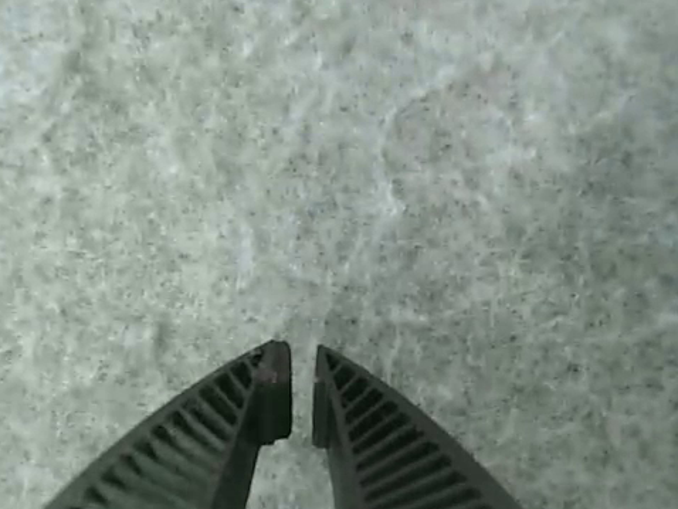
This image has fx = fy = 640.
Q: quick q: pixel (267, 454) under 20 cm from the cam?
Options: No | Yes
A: Yes
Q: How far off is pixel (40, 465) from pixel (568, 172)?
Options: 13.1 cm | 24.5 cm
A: 13.1 cm
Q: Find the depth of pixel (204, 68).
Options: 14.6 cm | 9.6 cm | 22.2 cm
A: 14.6 cm
